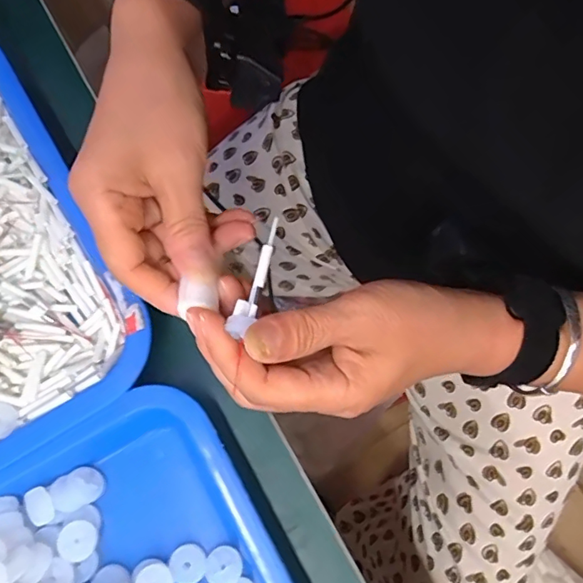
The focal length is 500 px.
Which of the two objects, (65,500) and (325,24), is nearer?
(65,500)

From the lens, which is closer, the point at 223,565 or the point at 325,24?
the point at 223,565

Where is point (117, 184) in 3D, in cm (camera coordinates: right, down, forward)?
(-8.0, -4.9, 23.0)

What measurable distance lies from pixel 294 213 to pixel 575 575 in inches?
31.78

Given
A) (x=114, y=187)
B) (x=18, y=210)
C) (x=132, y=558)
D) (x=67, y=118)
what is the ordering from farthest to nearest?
(x=67, y=118)
(x=18, y=210)
(x=132, y=558)
(x=114, y=187)

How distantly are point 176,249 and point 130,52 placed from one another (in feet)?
0.335

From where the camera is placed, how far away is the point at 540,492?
487 mm

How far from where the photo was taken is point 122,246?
235 mm

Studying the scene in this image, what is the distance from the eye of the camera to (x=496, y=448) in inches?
19.14

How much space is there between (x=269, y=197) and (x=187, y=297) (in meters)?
0.314

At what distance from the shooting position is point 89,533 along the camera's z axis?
28.7cm

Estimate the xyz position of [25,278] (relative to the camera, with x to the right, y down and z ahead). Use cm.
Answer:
(-17.3, -0.9, 32.3)

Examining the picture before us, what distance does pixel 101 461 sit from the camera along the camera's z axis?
0.994 ft

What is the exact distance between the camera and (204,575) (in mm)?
287

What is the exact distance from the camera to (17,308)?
1.033 feet

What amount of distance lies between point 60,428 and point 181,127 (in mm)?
181

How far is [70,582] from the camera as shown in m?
0.279

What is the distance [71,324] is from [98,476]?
0.317 ft

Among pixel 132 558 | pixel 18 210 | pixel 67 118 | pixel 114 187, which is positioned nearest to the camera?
pixel 114 187

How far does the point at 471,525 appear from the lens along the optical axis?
49.9 cm

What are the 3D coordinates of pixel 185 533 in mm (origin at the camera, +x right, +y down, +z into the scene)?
(-63, 144, 297)

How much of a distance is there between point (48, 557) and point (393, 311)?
0.775ft

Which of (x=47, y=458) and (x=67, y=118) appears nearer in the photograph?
(x=47, y=458)
